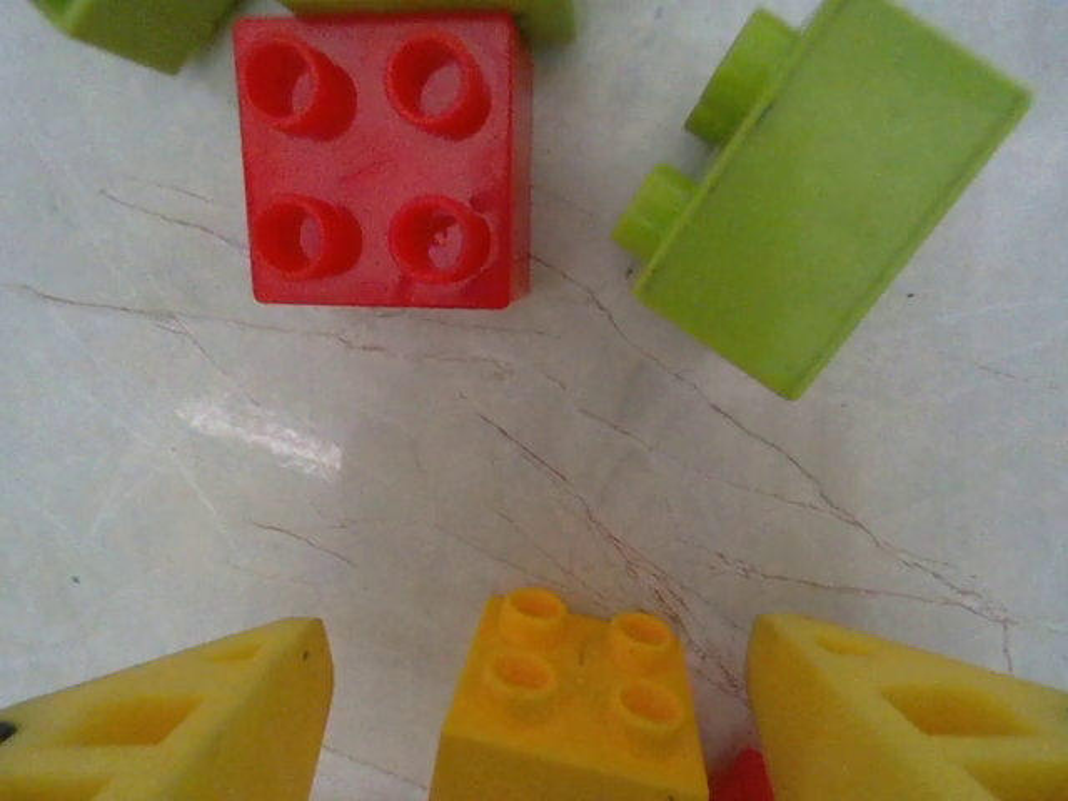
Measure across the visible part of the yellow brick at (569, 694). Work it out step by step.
Actual size ≈ 3.2 cm
Endpoints: (454, 694), (691, 694)
Apparent size = 691 − 454 = 237 px
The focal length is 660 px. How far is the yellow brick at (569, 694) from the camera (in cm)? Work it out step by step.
Depth = focal length × actual size ÷ apparent size = 660 × 3.2 ÷ 237 = 8.9 cm
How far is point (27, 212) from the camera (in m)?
0.10
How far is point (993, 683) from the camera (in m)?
0.07
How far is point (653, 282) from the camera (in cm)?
6.1
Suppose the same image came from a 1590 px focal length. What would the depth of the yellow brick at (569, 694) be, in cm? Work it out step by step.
Depth = focal length × actual size ÷ apparent size = 1590 × 3.2 ÷ 237 = 21.5 cm
